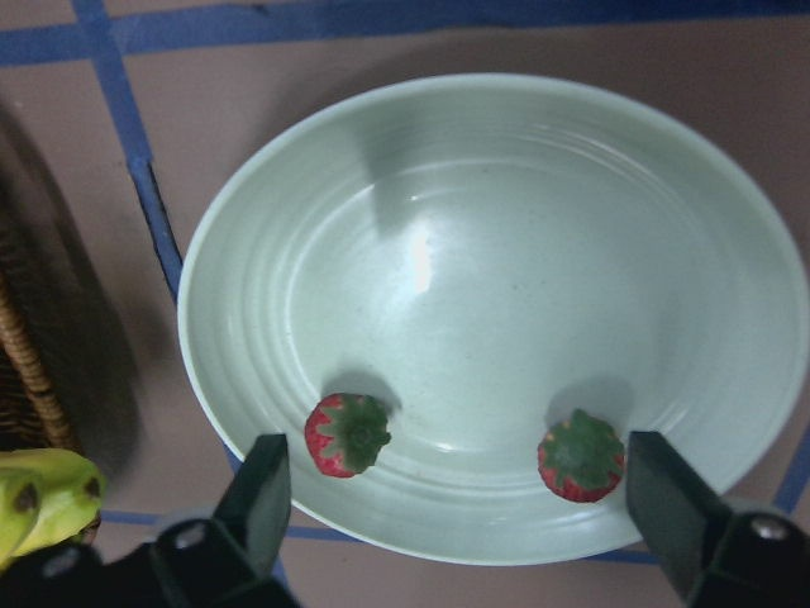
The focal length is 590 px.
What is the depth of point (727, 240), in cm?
16.3
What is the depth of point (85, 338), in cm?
23.9
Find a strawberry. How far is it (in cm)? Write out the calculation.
Location: (344, 430)
Endpoints: (305, 435), (389, 435)
Size in pixels = 389 - 305 = 84 px
Physical size ≈ 3.1 cm
Distance = focal length * physical size / size in pixels = 590 * 3.1 / 84 = 21.8 cm
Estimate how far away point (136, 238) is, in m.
0.21
